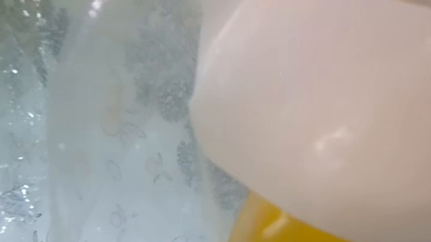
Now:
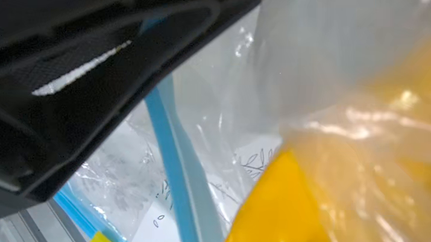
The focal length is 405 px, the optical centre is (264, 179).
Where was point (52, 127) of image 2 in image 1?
moved
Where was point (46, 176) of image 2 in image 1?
moved
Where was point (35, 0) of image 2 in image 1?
moved
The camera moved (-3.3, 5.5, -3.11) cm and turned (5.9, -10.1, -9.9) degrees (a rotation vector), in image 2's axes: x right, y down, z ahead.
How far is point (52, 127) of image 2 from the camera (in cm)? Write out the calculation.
In image 1: it moved, so can't triangulate
Depth by eye ~ 9.7 cm
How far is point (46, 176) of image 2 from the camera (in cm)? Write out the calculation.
In image 1: it moved, so can't triangulate
Depth by eye ~ 9.4 cm
